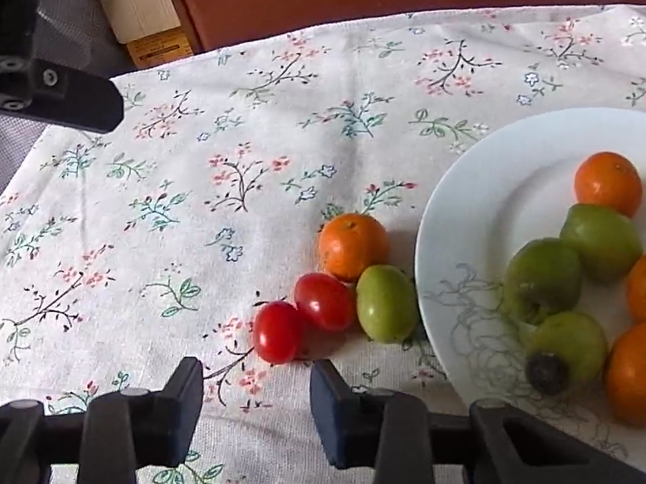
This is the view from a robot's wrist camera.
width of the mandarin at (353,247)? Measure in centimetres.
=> Just about 3.1 cm.
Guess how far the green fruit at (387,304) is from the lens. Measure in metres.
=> Roughly 0.180 m.
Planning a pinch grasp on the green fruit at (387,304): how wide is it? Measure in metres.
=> 0.022 m
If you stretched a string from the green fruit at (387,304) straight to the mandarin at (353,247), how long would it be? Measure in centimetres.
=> Roughly 3.0 cm in a straight line.
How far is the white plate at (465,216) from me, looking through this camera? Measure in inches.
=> The white plate at (465,216) sits about 8.0 in away.
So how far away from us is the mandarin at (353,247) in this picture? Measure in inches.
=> Maybe 7.8 in.
